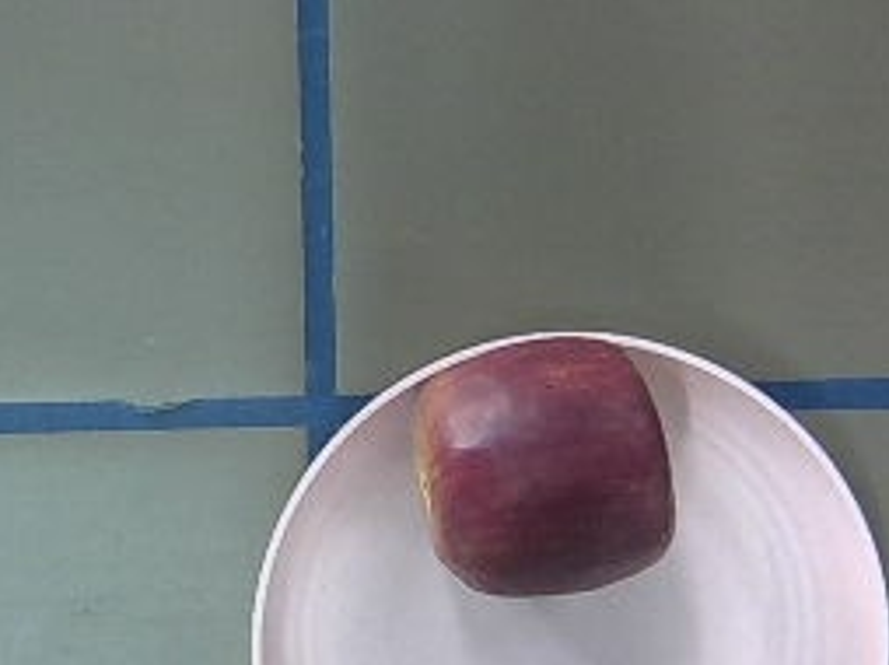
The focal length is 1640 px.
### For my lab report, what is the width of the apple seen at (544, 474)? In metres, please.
0.069 metres

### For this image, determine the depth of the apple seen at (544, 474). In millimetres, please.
452 millimetres

